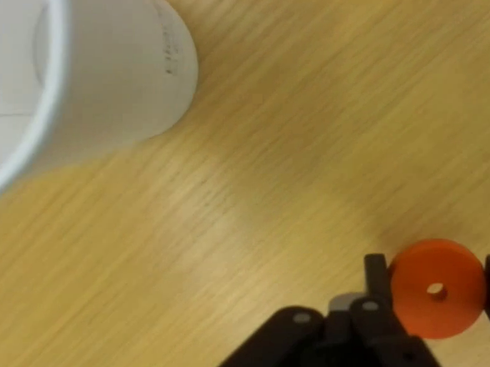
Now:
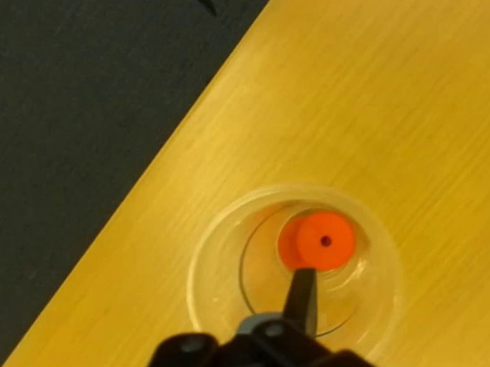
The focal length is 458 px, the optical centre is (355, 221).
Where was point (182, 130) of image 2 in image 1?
out of view
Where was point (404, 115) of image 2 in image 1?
out of view
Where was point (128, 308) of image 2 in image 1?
out of view
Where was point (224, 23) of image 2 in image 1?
out of view
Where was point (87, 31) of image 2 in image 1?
out of view
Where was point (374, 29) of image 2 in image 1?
out of view
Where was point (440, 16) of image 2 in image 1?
out of view
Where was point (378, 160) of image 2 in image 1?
out of view
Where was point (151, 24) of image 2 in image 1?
out of view
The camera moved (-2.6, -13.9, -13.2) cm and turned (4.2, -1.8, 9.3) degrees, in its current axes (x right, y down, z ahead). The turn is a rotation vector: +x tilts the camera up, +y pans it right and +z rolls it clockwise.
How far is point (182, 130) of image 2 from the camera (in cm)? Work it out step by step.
In image 1: out of view, so can't triangulate
Depth by eye ≈ 30.1 cm
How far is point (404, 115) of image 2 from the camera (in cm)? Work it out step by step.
In image 1: out of view, so can't triangulate
Depth by eye ≈ 29.7 cm
